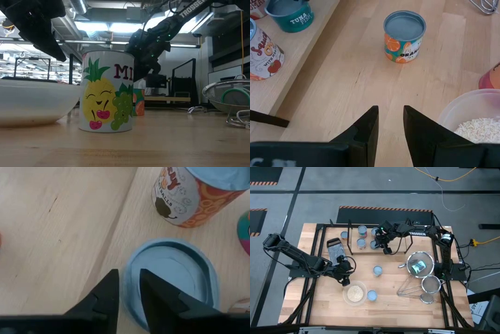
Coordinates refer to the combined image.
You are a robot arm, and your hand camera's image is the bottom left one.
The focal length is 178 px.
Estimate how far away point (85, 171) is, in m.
0.229
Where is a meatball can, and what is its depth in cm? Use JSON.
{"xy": [207, 184], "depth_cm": 11.3}
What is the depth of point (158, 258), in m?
0.126
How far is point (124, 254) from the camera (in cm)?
15.2
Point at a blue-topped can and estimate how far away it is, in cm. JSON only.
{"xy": [173, 274], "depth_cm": 12.2}
